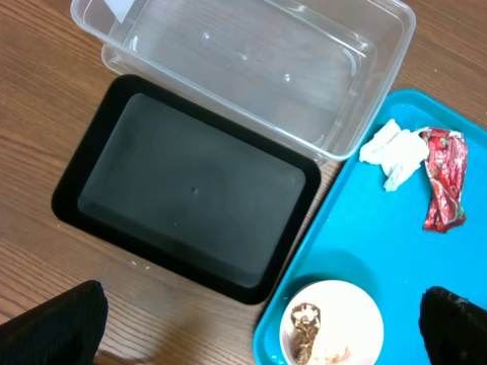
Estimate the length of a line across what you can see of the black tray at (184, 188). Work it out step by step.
Actual size ≈ 28.0 cm
Edges: (82, 140), (293, 240)
Size in pixels = √((293 − 82)² + (240 − 140)²) = 233 px
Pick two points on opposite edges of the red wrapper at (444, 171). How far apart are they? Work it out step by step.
Actual size ≈ 12.9 cm
Edges: (443, 130), (447, 229)
Size in pixels = √((447 − 443)² + (229 − 130)²) = 99 px
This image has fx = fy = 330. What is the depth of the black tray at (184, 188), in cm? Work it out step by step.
Depth = focal length × actual size / size in pixels = 330 × 28.0 / 233 = 39.7 cm
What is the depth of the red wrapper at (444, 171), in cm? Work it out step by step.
Depth = focal length × actual size / size in pixels = 330 × 12.9 / 99 = 43.0 cm
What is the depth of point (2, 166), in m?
0.397
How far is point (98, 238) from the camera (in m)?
0.400
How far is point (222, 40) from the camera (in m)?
0.428
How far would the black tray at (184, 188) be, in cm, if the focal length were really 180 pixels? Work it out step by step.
Depth = focal length × actual size / size in pixels = 180 × 28.0 / 233 = 21.6 cm
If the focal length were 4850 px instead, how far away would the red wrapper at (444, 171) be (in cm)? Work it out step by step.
Depth = focal length × actual size / size in pixels = 4850 × 12.9 / 99 = 632.0 cm
